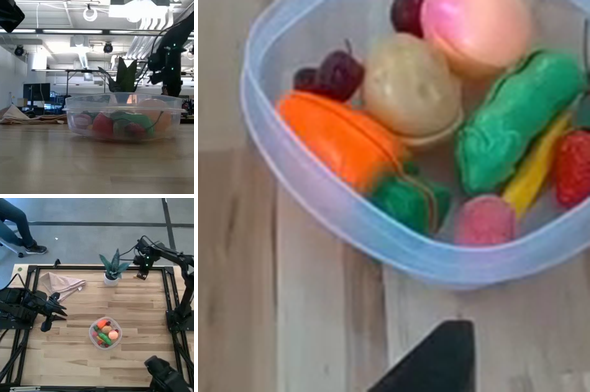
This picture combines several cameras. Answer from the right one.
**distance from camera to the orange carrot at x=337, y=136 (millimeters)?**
About 348 millimeters

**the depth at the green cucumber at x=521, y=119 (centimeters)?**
About 35.7 centimeters

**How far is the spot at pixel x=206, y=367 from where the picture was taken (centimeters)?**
About 33.3 centimeters

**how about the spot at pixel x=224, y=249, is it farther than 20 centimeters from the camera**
Yes

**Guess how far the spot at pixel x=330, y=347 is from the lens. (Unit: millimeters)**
About 339 millimeters

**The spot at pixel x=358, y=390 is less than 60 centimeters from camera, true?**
Yes

